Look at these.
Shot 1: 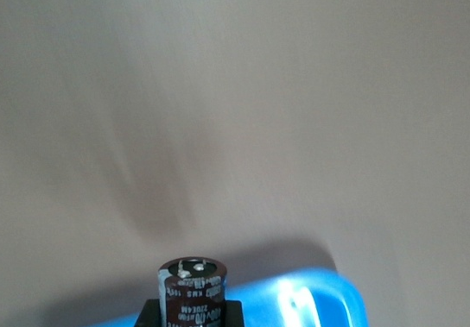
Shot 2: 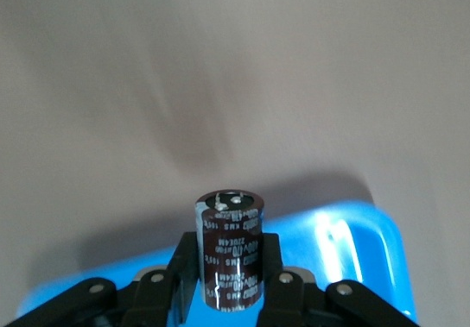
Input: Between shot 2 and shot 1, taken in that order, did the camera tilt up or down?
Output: Up
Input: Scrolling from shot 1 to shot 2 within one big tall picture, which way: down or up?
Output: Down
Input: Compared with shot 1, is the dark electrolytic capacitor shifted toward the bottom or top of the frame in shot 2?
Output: Top
